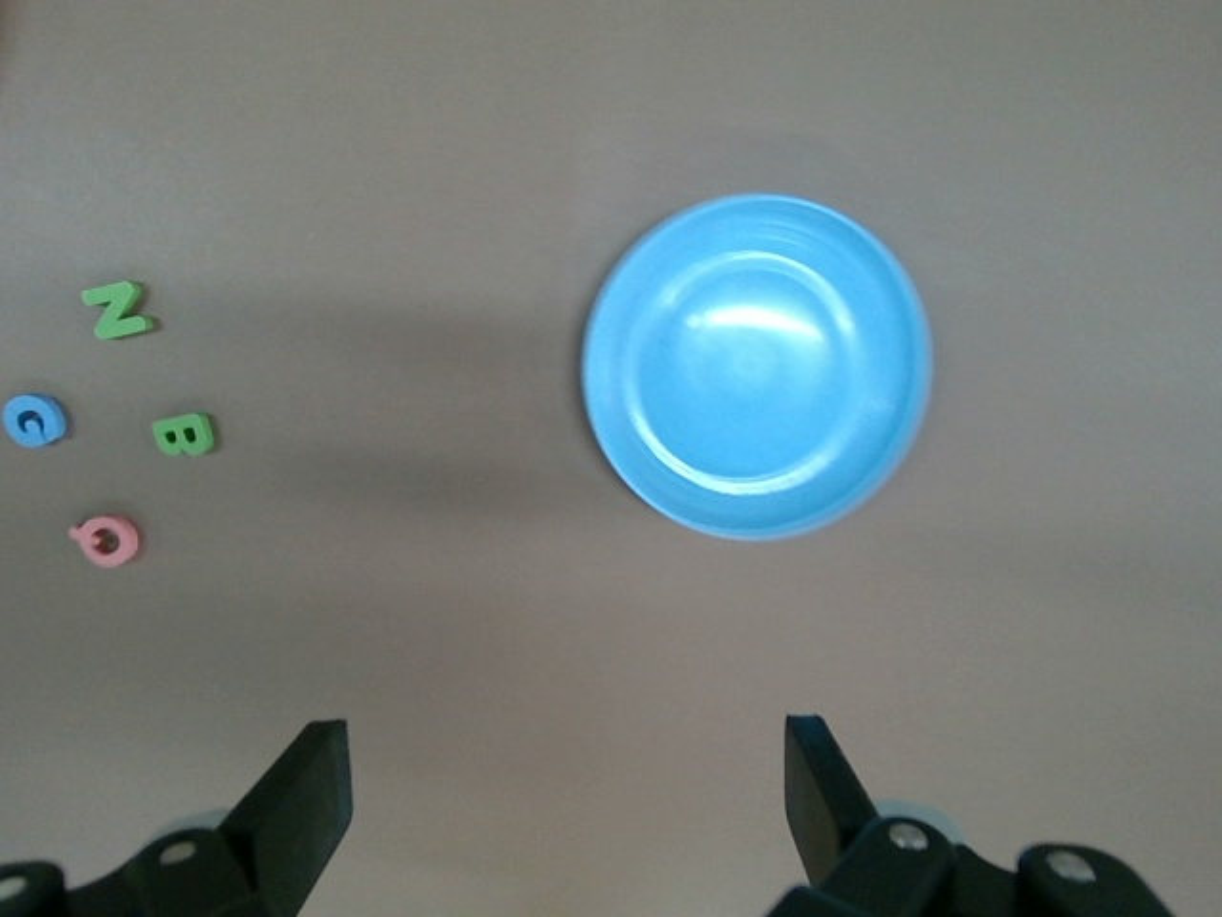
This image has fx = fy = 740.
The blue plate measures 200 mm across.
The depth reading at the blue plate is 442 mm.
